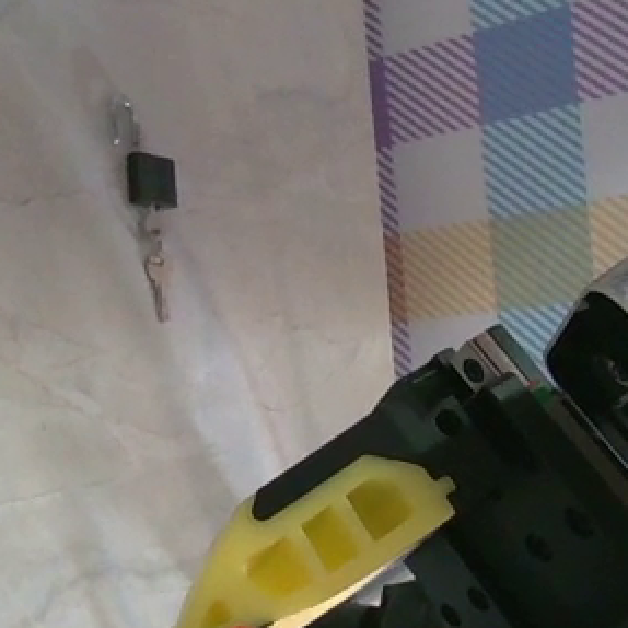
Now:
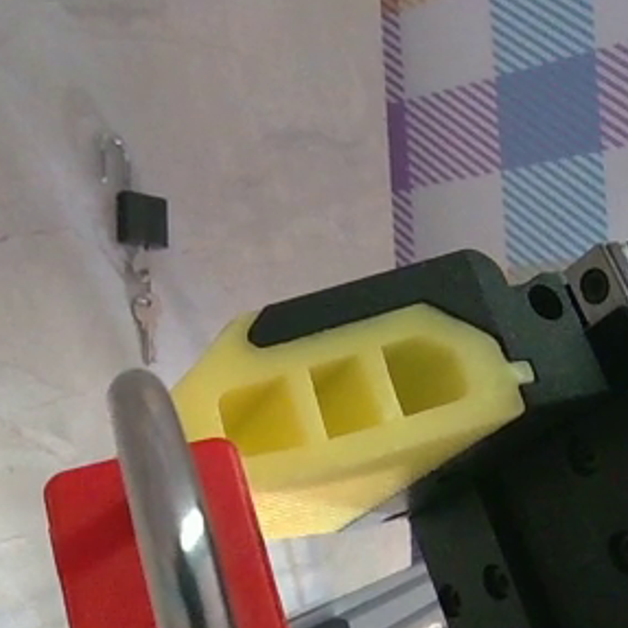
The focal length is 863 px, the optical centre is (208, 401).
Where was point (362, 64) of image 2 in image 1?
[344, 22]
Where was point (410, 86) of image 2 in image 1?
[388, 43]
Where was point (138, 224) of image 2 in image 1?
[149, 185]
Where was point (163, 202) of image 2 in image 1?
[170, 162]
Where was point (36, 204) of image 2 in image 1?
[53, 167]
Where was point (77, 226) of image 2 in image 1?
[92, 188]
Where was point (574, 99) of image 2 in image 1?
[550, 53]
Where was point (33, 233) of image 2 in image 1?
[53, 195]
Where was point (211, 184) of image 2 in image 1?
[211, 145]
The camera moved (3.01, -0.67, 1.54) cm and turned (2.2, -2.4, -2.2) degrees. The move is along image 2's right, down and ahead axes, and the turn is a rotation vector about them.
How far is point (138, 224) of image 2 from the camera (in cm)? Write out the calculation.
Match in image 1: (149, 185)
Lens distortion: small
Corrected for the turn = (149, 185) rotated by (-2.2, 2.4, 2.2) degrees = (193, 219)
Parallax in x = 193 − 138 = 55 px
Pixels from centre = 193 − 208 = -15 px
Depth = (focal length × move right − pixels from centre × move ahead) ÷ parallax = (863 × 3.01 − (-15) × 1.54) ÷ 55 = (2597.63 − (-23.1)) ÷ 55 = 2620.73 ÷ 55 = 47.6 cm
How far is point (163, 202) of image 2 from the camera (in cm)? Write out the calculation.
Match in image 1: (170, 162)
Lens distortion: small
Corrected for the turn = (170, 162) rotated by (-2.2, 2.4, 2.2) degrees = (215, 197)
Parallax in x = 215 − 163 = 52 px
Pixels from centre = 215 − 208 = 7 px
Depth = (focal length × move right − pixels from centre × move ahead) ÷ parallax = (863 × 3.01 − 7 × 1.54) ÷ 52 = (2597.63 − 10.78) ÷ 52 = 2586.85 ÷ 52 = 49.7 cm
